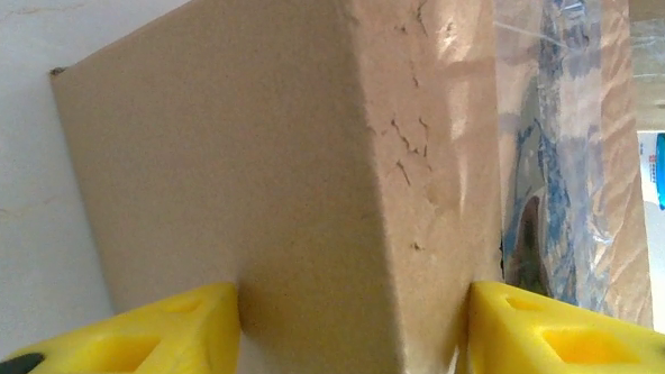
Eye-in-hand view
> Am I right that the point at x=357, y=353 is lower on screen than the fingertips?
Yes.
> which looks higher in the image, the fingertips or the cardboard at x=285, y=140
In the image, the cardboard at x=285, y=140 appears higher than the fingertips.
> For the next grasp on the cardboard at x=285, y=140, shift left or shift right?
Hmm, left.
